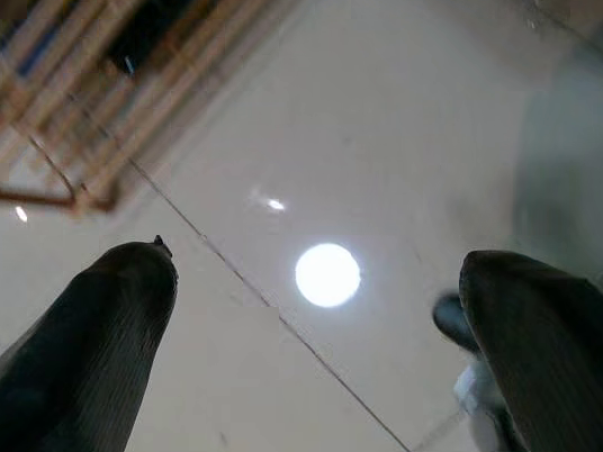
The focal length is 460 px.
how far away is the spot at (399, 271) from the camera in this shot
a. 68 cm b. 19 cm c. 36 cm d. 10 cm
=> a
Of the spot at (451, 389) and the spot at (105, 269), which lies nearer to the camera?
a. the spot at (105, 269) b. the spot at (451, 389)
=> a
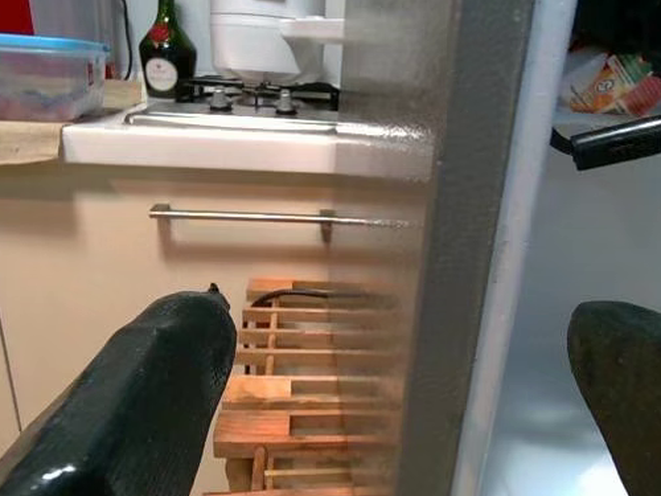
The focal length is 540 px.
how far away is the spot at (447, 197) from the camera in this shot
a. 8 cm b. 16 cm
=> b
Of the spot at (169, 484) and the spot at (443, 151), which lies nearer to the camera?
a. the spot at (443, 151) b. the spot at (169, 484)
=> b
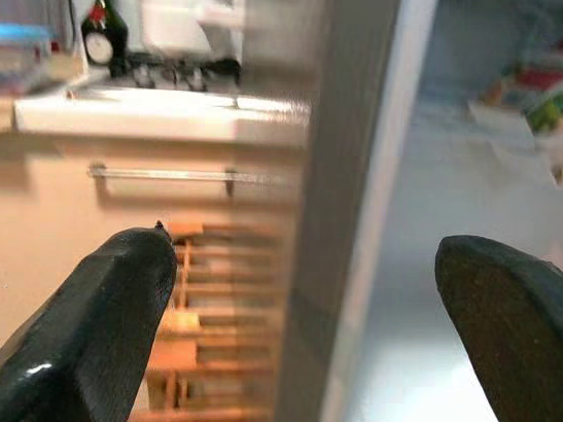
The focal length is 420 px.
how far away is the spot at (438, 264) from the camera in this shot
a. 10 cm b. 5 cm c. 2 cm d. 1 cm
=> a
Of the spot at (72, 16) and the spot at (411, 102), which lies nearer to the camera?
a. the spot at (411, 102) b. the spot at (72, 16)
=> a
